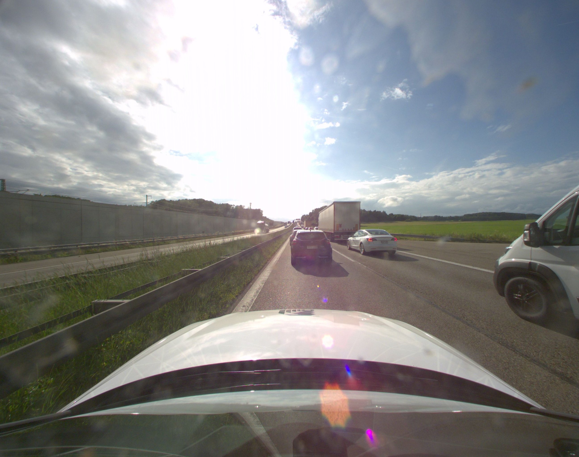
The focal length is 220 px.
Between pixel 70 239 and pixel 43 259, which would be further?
pixel 70 239

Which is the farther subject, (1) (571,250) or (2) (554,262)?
(2) (554,262)

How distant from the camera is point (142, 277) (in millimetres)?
3946

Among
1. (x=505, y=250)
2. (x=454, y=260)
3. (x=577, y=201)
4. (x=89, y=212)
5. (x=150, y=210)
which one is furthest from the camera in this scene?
(x=150, y=210)

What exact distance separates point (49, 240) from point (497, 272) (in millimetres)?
33411

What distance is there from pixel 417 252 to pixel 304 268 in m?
8.36

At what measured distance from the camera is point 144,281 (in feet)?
11.8

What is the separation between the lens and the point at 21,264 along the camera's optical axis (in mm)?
13705

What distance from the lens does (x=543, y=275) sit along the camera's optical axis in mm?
3211

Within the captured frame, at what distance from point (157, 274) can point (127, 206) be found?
35.9 m

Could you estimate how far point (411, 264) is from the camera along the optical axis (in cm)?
855

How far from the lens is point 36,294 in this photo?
3352 millimetres

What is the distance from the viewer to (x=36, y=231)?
20.7 meters

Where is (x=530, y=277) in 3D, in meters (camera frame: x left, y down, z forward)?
(-3.73, 0.79, 3.41)

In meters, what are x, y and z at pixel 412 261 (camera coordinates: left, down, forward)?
(-5.13, 1.47, 9.32)

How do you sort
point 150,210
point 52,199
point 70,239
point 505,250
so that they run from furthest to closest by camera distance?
point 150,210, point 70,239, point 52,199, point 505,250

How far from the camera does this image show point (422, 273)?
23.3 feet

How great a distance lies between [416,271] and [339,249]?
7.64 metres

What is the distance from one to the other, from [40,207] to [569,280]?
3373 cm

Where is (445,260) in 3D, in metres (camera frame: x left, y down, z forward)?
(-6.80, 1.46, 9.69)

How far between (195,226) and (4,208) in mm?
35008

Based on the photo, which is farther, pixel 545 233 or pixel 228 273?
pixel 228 273

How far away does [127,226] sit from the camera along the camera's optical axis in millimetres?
31867
